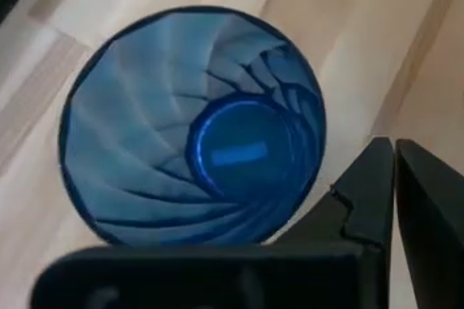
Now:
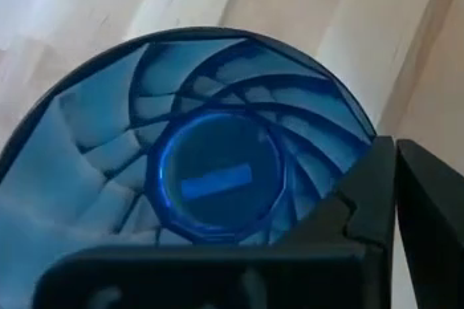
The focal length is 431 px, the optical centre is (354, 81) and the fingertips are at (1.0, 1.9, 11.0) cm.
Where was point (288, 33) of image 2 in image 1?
[303, 45]
